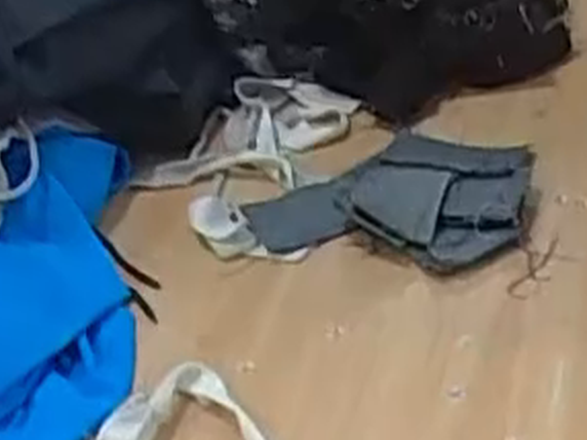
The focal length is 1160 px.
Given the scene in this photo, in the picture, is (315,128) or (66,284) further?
(315,128)

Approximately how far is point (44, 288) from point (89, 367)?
2.58 inches

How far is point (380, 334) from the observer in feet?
2.490

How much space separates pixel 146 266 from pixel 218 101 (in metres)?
0.213

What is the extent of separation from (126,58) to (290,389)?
342 millimetres

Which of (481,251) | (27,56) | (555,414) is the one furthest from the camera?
(27,56)

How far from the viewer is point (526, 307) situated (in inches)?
30.03

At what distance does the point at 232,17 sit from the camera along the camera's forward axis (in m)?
1.011

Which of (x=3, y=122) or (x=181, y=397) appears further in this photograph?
(x=3, y=122)

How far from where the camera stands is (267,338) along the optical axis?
77.1 centimetres

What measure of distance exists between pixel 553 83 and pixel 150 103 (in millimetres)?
341

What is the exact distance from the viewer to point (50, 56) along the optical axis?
2.930 feet

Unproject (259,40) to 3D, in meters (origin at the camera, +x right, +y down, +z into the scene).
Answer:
(-0.029, -0.157, 1.019)

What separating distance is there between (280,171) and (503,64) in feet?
0.734

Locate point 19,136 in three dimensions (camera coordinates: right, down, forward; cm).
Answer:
(-19.6, -6.0, 85.4)

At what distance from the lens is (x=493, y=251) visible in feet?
2.632

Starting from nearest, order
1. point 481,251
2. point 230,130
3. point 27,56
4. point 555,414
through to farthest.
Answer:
point 555,414 → point 481,251 → point 27,56 → point 230,130

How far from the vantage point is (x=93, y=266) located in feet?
2.720

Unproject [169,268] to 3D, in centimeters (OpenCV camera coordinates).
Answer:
(-8.9, 3.5, 84.8)

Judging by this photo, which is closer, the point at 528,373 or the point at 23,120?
the point at 528,373

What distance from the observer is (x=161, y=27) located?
96.0cm

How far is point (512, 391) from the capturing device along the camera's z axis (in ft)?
2.296

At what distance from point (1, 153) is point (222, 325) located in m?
0.195
